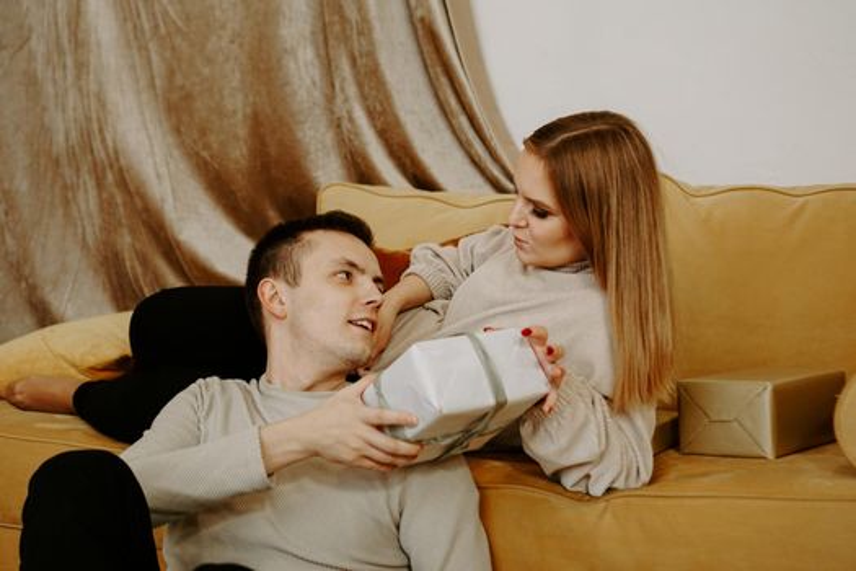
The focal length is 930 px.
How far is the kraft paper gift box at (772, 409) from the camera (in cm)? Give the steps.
Opposite edges: (678, 418), (833, 412)
Physical size ≈ 23.7 cm
Size in the image = √((833 − 678)² + (418 − 412)²) = 155 px
Distance from the camera = focal length × physical size ÷ size in the image = 930 × 23.7 ÷ 155 = 142.2 cm
